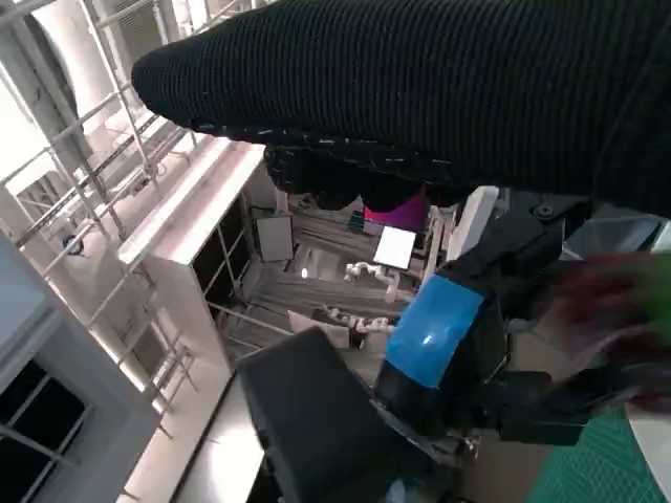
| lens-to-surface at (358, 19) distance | 6.1 cm |
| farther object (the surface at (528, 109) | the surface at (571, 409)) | the surface at (571, 409) |
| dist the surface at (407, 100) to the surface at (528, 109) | 1.6 cm |
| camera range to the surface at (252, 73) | 6.8 cm |
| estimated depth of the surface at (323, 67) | 6.2 cm |
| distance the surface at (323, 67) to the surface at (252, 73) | 1.3 cm |
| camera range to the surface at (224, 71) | 7.0 cm |
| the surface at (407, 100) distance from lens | 6.0 cm |
